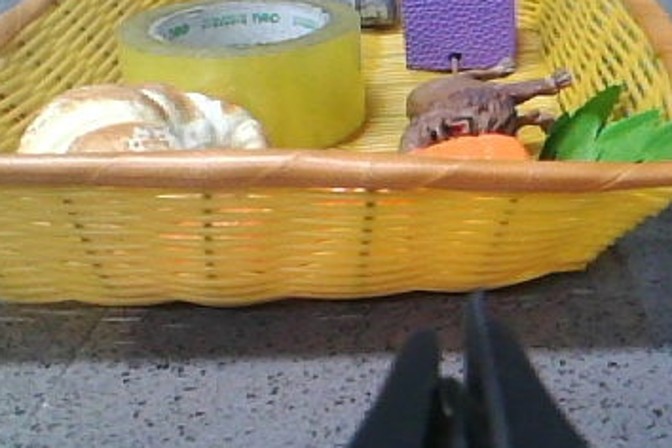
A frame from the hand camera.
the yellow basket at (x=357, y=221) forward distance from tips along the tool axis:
14.5 cm
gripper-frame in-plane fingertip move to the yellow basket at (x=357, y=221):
2.8 cm to the left, then 4.4 cm down
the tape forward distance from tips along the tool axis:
28.1 cm
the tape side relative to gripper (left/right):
Left
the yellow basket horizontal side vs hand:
Left
